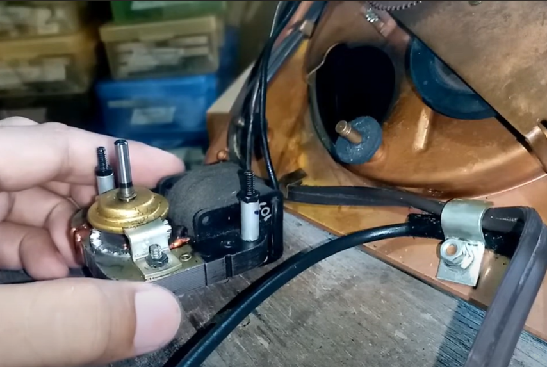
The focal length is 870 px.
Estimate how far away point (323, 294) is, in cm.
32.2
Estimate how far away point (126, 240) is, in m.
0.31
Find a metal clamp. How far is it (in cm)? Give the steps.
Position in the image: (462, 241)
Endpoints: (458, 283), (466, 200)
Span in pixels = sqrt((466 - 458)**2 + (283 - 200)**2) = 83 px
Actual span ~ 3.0 cm
Distance from the camera = focal length * actual span / span in pixels = 870 * 3.0 / 83 = 31.4 cm
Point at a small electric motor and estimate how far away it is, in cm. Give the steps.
Position in the image: (177, 225)
Endpoints: (73, 228), (281, 223)
Span in pixels = sqrt((281 - 73)**2 + (228 - 223)**2) = 208 px
Actual span ~ 7.5 cm
Distance from the camera = focal length * actual span / span in pixels = 870 * 7.5 / 208 = 31.4 cm
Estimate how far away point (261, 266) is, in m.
0.34
